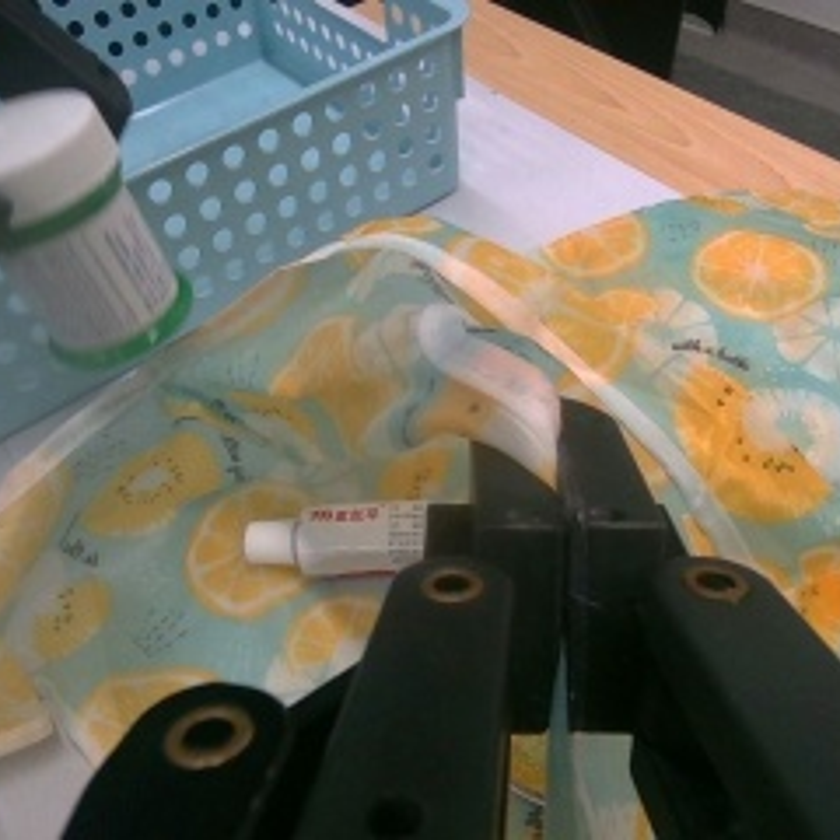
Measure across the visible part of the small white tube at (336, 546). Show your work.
Real size ≈ 2.1 cm
Edge pixels: (334, 504), (338, 574)
Size in the image = sqrt((338 - 334)^2 + (574 - 504)^2) = 70 px
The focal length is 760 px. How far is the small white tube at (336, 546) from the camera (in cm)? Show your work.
Distance = focal length * real size / size in the image = 760 * 2.1 / 70 = 22.8 cm
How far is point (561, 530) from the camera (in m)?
0.082
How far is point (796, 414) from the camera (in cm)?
26.3
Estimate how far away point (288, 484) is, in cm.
25.0
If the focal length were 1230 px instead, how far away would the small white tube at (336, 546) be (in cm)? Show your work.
Distance = focal length * real size / size in the image = 1230 * 2.1 / 70 = 36.9 cm
